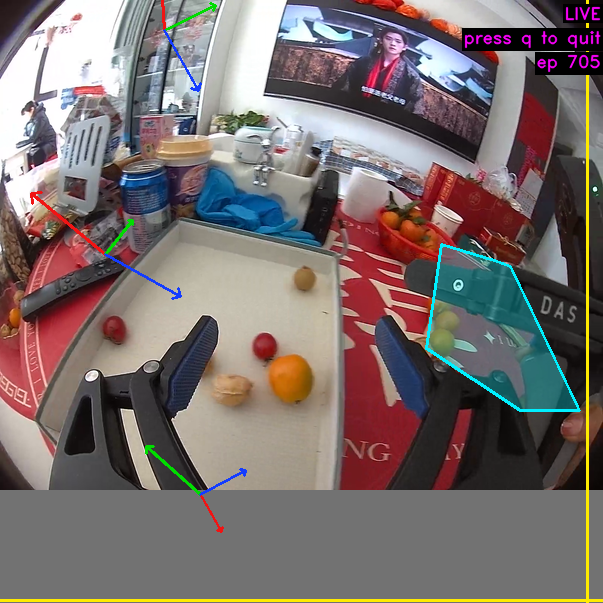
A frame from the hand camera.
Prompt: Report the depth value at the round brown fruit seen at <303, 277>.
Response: About 0.252 metres.

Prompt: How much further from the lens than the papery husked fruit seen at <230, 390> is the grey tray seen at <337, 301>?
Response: About 0.080 metres.

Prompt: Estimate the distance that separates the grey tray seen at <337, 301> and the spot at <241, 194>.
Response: About 0.205 metres.

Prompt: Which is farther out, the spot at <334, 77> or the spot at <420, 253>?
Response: The spot at <334, 77>.

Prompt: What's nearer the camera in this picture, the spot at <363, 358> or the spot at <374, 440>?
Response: The spot at <374, 440>.

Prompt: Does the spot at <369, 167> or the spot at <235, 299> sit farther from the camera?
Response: The spot at <369, 167>.

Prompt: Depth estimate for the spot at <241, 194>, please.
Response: About 0.318 metres.

